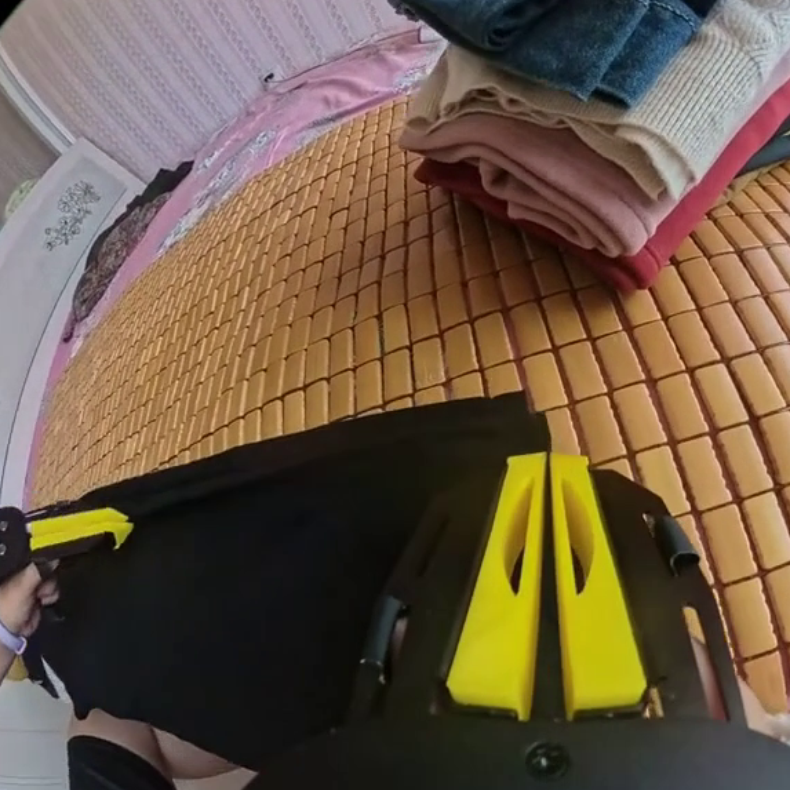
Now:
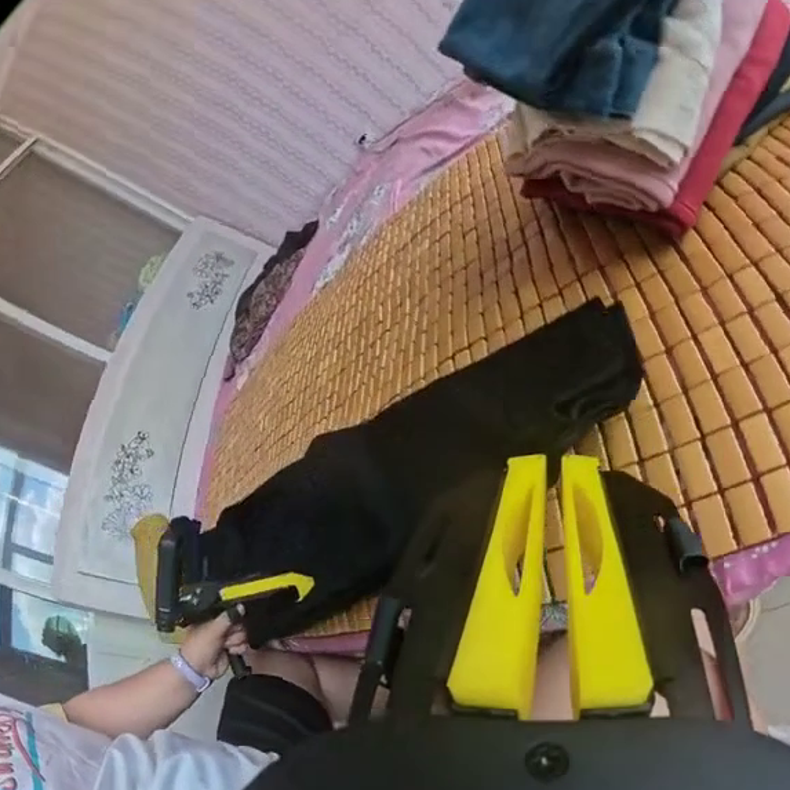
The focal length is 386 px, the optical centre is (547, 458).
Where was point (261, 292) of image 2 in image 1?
[113, 239]
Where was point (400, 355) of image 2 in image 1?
[222, 371]
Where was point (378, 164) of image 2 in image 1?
[273, 108]
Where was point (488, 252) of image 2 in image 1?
[355, 247]
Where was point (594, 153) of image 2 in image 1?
[544, 146]
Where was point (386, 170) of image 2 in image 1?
[278, 115]
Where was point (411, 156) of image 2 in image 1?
[309, 104]
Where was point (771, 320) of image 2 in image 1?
[738, 451]
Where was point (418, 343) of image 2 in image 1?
[244, 362]
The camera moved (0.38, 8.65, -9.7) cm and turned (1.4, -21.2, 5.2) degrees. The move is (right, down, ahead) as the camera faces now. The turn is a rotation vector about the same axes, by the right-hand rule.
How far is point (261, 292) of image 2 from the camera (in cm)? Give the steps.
In image 1: (113, 239)
Lens distortion: too large to triangulate
Depth by eye ≈ 112.7 cm
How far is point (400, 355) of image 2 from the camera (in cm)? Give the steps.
In image 1: (222, 371)
Lens distortion: too large to triangulate
Depth by eye ≈ 48.7 cm
